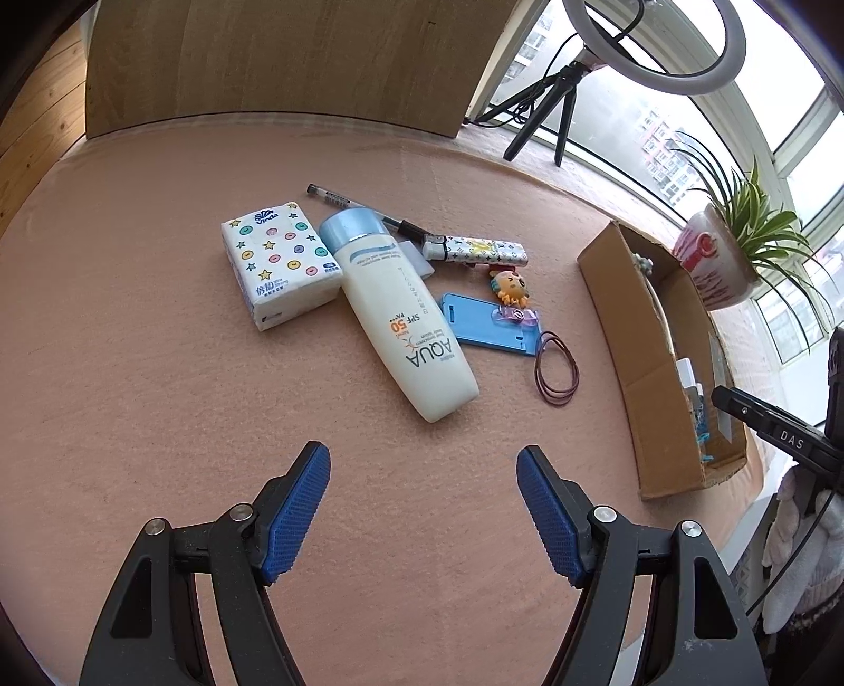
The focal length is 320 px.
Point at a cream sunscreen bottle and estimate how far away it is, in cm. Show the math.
Position in the image: (401, 315)
Edges: (363, 330), (429, 292)
Span in pixels = √((429 − 363)² + (330 − 292)²) = 76 px
Actual span ≈ 4.4 cm
Depth = focal length × actual span / span in pixels = 320 × 4.4 / 76 = 18.5 cm
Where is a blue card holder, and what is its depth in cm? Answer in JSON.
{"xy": [486, 324], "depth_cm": 21.9}
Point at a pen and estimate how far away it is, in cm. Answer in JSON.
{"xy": [337, 198], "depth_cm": 22.2}
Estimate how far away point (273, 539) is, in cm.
6.4
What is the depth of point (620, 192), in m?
0.53
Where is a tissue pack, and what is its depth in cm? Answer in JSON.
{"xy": [278, 267], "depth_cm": 15.6}
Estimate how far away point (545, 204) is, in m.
0.34
